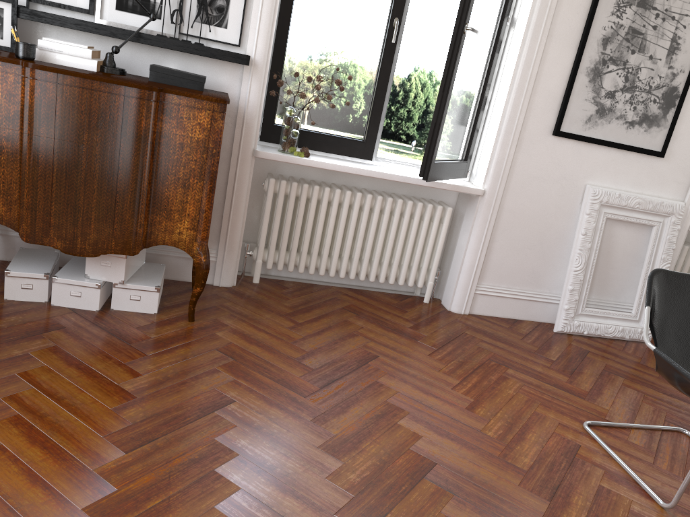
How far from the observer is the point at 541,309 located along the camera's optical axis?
4442 mm

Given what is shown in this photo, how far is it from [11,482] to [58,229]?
1371 mm

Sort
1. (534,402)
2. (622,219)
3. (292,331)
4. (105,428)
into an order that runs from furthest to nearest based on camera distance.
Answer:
(622,219), (292,331), (534,402), (105,428)

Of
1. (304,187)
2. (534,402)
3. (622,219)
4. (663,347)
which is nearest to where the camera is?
(663,347)

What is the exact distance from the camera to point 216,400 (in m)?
2.58

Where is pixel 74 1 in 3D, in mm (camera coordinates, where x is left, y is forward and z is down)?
(1435, 3169, -1433)

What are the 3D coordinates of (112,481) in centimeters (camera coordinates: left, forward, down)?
(78, 200, 70)

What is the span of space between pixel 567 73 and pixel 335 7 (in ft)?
5.09

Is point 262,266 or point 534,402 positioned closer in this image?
point 534,402

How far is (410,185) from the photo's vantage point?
170 inches

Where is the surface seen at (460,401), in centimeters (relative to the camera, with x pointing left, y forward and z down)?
(-59, 303, 66)

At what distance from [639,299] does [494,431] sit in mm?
2258

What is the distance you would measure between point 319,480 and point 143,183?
5.44 ft

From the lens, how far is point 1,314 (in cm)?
293

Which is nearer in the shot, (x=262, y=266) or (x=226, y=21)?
(x=226, y=21)

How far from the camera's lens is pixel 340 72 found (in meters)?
3.86

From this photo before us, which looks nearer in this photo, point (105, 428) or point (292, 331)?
point (105, 428)

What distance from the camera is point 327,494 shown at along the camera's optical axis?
215 cm

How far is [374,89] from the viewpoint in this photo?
12.9 ft

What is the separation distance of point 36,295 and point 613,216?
12.2 ft

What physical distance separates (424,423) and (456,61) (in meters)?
2.03

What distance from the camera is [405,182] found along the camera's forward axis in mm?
4090

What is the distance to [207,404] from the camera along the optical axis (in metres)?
2.54
